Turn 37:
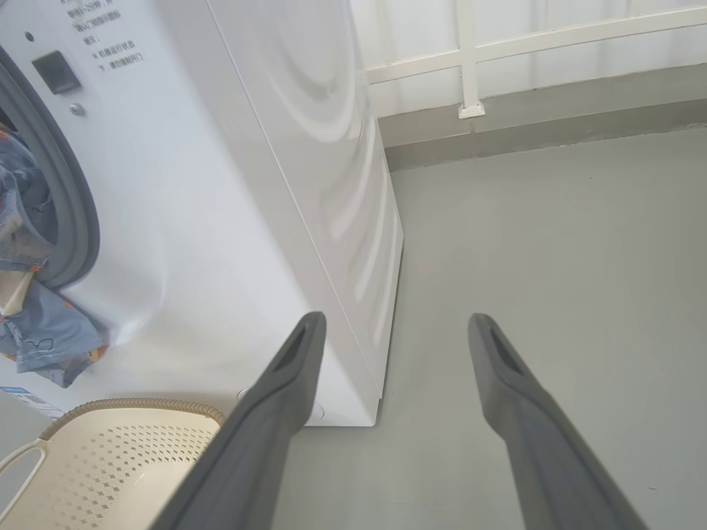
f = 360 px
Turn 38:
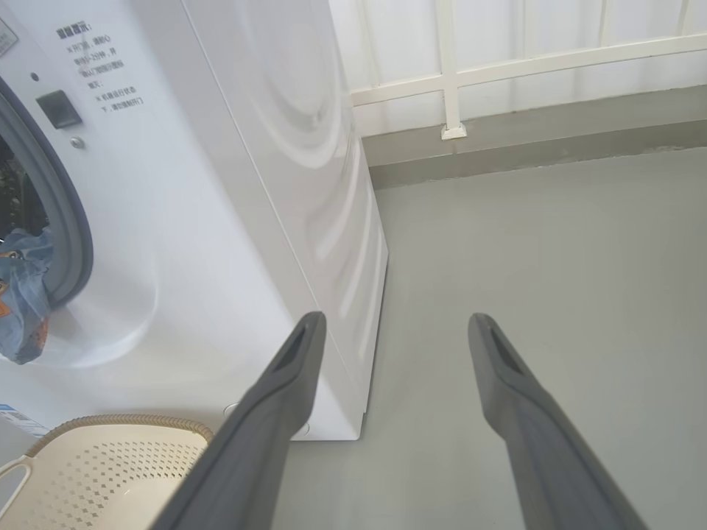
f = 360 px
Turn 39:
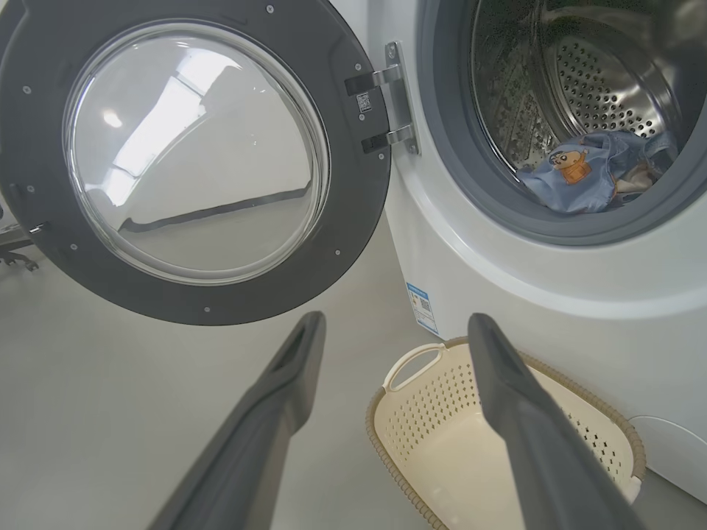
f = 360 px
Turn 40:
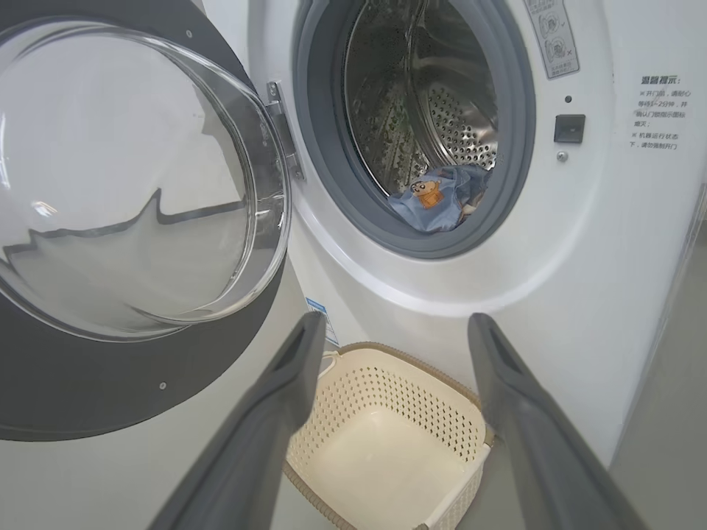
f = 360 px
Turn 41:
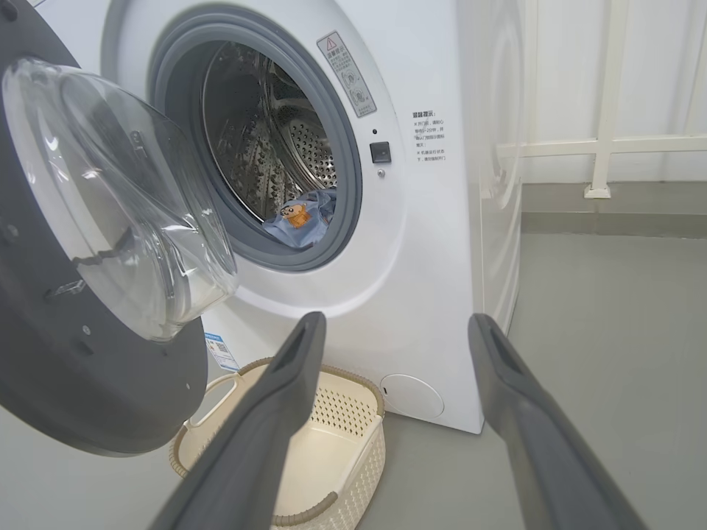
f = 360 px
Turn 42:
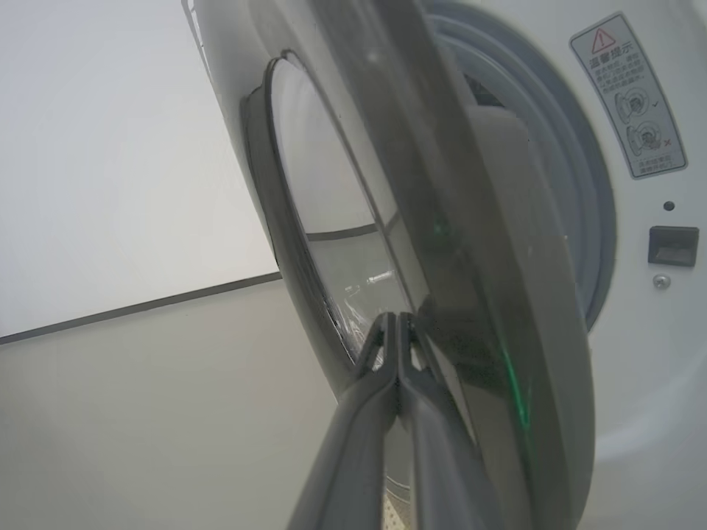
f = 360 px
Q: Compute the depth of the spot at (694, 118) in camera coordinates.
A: 159 mm.
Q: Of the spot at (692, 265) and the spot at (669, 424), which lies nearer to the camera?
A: The spot at (692, 265).
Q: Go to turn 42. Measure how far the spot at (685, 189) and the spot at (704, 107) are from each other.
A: 40 mm.
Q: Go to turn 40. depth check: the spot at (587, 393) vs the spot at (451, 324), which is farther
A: The spot at (451, 324).
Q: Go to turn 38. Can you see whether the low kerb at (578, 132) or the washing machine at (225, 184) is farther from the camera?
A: The low kerb.
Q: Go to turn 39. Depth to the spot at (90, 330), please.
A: 1280 mm.
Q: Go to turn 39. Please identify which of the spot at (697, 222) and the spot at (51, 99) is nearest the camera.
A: The spot at (697, 222).
